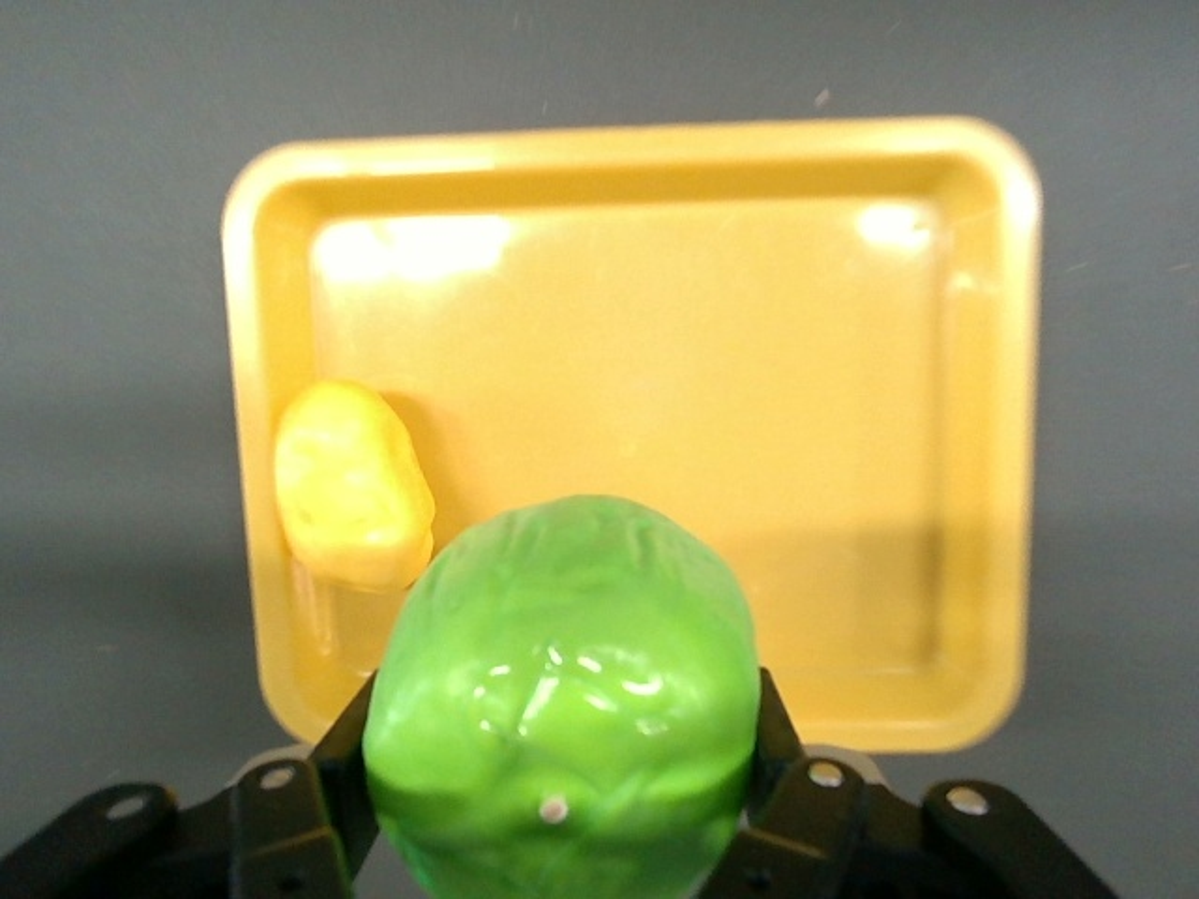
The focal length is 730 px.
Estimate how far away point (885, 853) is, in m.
0.100
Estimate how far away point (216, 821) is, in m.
0.109
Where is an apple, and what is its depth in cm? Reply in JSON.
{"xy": [562, 693], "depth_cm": 10.4}
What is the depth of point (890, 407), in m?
0.324
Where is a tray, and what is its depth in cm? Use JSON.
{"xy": [748, 377], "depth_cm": 32.5}
